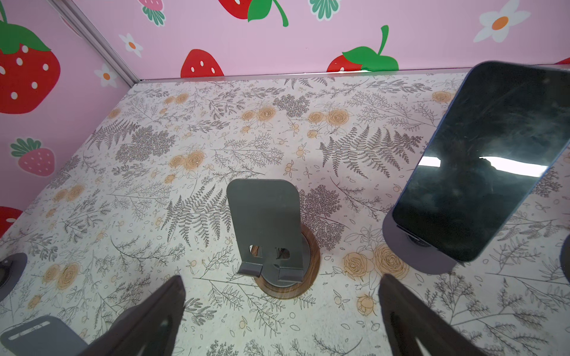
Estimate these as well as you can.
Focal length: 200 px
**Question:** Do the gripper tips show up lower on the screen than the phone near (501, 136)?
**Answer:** Yes.

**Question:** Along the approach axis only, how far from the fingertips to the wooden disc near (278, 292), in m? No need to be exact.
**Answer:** Along the gripper's pointing direction, the wooden disc near (278, 292) lies ahead of the fingertips by 0.09 metres.

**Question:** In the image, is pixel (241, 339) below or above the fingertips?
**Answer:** Pixel (241, 339) appears below the fingertips in the image.

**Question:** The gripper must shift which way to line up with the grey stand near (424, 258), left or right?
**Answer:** With the gripper as reference, the grey stand near (424, 258) sits to the right.

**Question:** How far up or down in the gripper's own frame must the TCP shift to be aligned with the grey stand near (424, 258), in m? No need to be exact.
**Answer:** The up/down offset of the grey stand near (424, 258) from the tool axis, in the gripper frame, is 0.10 metres down.

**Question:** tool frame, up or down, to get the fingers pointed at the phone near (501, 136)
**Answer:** To aim directly at the phone near (501, 136), the end effector must shift, in its own frame, up.

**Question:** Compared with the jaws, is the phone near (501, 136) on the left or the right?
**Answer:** With respect to the fingers, the phone near (501, 136) is located on the right.

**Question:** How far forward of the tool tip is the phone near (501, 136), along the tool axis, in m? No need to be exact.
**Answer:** In the gripper's forward direction, the gap from the tips to the phone near (501, 136) measures 0.08 metres.

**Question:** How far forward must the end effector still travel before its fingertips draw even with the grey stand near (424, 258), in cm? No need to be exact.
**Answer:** The approach depth from the fingertips to the grey stand near (424, 258) is about 10 centimetres.

